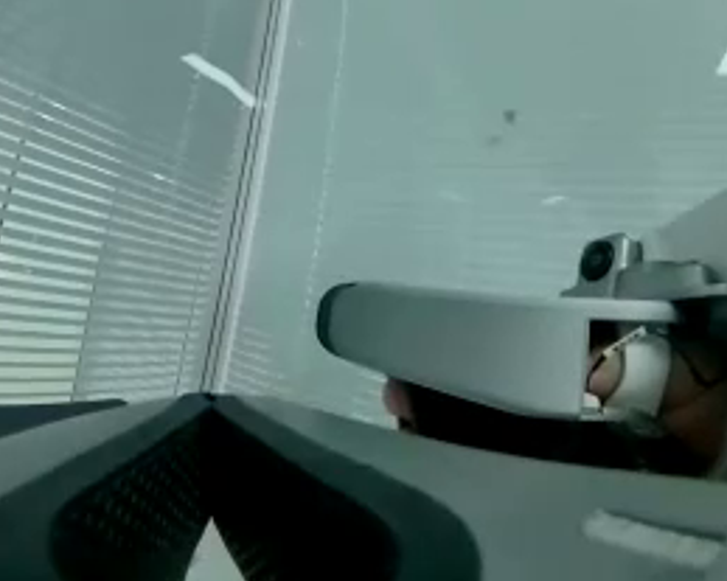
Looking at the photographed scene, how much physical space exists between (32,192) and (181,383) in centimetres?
47.1

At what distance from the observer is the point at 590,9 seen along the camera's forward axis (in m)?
0.665

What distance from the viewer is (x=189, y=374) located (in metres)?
0.794

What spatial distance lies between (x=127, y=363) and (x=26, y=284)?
0.239 m

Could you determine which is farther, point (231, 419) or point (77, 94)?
point (77, 94)

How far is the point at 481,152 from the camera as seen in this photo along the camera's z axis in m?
0.728

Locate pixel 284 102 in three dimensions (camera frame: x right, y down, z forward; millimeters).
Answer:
(-158, -415, 871)

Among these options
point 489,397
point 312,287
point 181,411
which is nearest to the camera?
point 181,411

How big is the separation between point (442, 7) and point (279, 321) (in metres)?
0.708

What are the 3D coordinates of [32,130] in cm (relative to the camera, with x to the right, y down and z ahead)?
(-42.5, -19.9, 41.0)

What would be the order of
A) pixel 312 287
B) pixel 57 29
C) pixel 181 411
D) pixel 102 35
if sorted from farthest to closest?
pixel 312 287 → pixel 102 35 → pixel 57 29 → pixel 181 411

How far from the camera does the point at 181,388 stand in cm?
77.6

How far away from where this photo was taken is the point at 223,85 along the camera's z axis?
75.8 centimetres

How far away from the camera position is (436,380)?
12.7 centimetres

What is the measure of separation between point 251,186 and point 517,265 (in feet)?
1.751

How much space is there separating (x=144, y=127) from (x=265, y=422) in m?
0.665

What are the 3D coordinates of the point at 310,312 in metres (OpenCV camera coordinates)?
(-0.097, 0.043, 0.806)

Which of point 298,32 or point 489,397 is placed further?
point 298,32

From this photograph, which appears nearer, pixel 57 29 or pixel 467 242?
pixel 57 29

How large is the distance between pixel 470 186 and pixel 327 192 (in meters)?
0.266

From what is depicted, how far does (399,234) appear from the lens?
766 mm

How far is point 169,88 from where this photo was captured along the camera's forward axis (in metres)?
0.627

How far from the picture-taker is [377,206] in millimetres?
783
